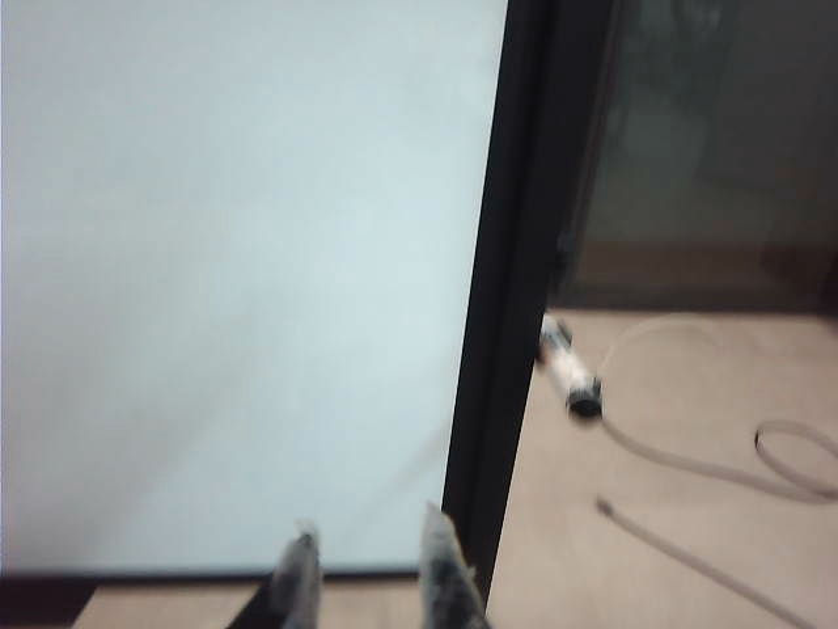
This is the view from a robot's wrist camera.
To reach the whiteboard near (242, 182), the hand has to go left.
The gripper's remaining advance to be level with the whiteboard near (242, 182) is 19.1 cm.
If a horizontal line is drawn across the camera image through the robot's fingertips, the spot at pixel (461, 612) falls below it.
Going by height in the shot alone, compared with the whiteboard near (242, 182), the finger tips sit lower.
